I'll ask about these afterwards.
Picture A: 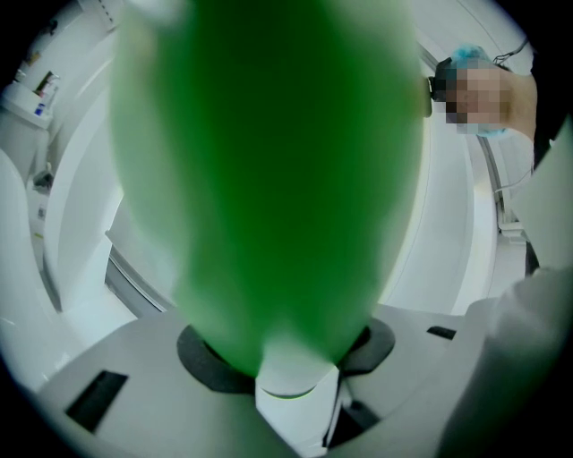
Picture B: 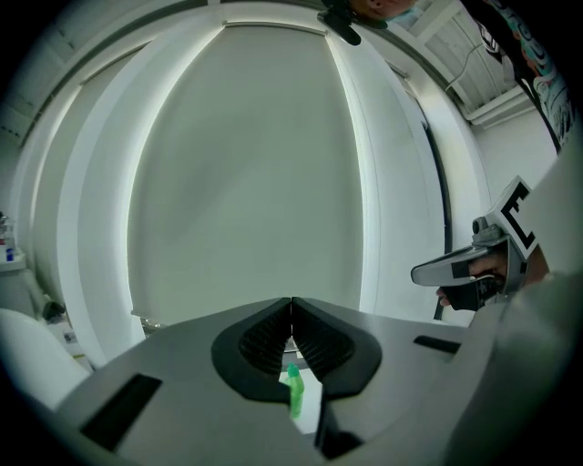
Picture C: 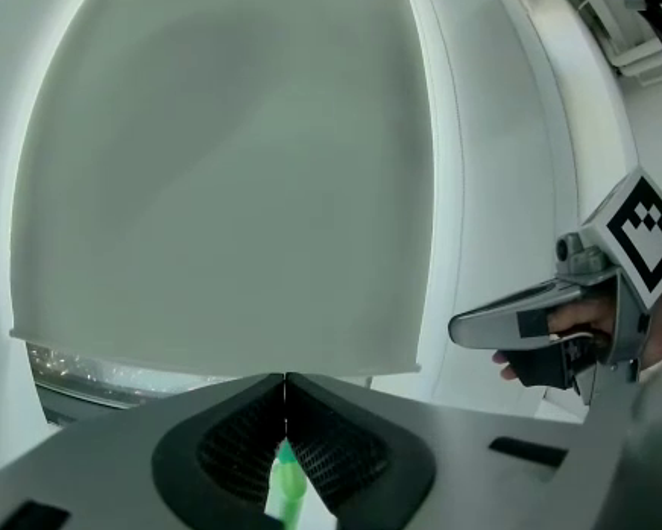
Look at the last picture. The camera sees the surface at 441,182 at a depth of thirty-eight centimetres.
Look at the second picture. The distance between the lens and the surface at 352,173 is forty-two centimetres.
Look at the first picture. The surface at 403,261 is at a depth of thirty centimetres.
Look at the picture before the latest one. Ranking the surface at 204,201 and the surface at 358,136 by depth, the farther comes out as the surface at 358,136.
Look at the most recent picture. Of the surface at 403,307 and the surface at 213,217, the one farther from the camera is the surface at 403,307.
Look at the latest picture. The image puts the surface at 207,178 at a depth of twenty-nine centimetres.
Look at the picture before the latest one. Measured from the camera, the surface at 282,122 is thirty-nine centimetres away.
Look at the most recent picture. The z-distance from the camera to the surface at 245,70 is twenty-nine centimetres.
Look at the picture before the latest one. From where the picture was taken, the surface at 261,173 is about thirty-eight centimetres away.
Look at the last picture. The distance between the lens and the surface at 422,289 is forty-one centimetres.
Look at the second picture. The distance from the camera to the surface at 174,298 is thirty-four centimetres.
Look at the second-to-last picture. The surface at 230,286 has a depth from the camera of thirty-seven centimetres.
